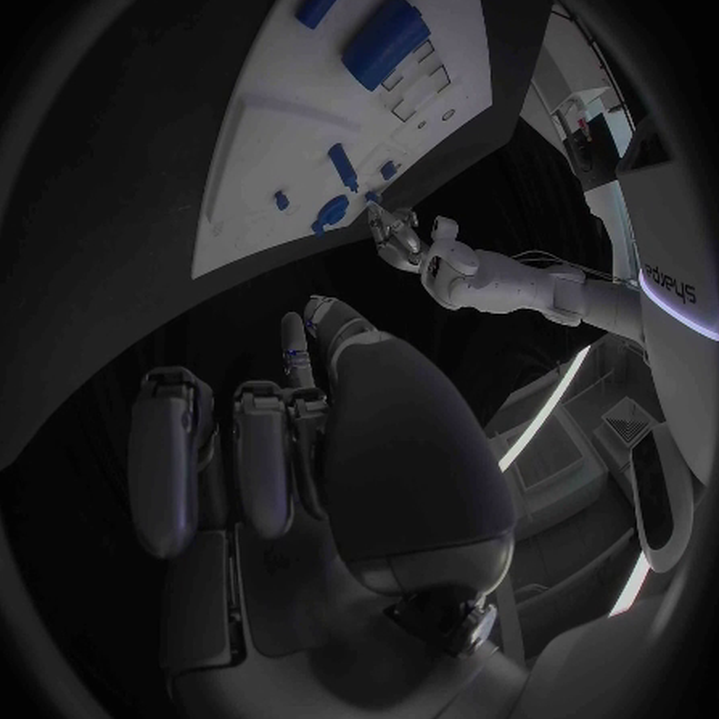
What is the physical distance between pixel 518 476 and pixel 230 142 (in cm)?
262.7

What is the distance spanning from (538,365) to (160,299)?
168.0cm

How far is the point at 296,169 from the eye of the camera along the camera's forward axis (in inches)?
7.24

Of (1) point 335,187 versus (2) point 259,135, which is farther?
(1) point 335,187

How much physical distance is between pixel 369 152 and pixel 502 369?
46.98 inches

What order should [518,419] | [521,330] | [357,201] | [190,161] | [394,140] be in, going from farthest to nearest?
[518,419], [521,330], [357,201], [394,140], [190,161]

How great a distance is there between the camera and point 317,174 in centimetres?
21.4

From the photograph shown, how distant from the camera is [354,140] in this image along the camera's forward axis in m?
0.19

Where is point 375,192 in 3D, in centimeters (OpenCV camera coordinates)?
(3.7, -28.4, 40.9)

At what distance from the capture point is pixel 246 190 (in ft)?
0.54

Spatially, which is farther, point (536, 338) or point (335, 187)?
point (536, 338)

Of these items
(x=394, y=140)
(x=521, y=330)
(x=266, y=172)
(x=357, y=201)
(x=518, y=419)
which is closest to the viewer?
(x=266, y=172)

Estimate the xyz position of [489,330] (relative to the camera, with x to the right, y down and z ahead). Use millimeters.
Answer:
(665, -121, 993)

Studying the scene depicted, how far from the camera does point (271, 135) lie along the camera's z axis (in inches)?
5.05

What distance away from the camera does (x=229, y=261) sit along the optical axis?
0.27m

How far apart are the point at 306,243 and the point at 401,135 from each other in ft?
0.91

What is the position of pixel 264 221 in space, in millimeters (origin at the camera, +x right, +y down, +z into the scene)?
(-126, -151, 253)

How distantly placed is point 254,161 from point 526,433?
202.0 cm

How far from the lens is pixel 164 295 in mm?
214

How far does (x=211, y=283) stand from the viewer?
294 mm

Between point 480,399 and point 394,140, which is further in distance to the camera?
point 480,399

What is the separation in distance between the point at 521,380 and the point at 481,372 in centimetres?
39.7

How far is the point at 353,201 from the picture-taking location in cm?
39.7
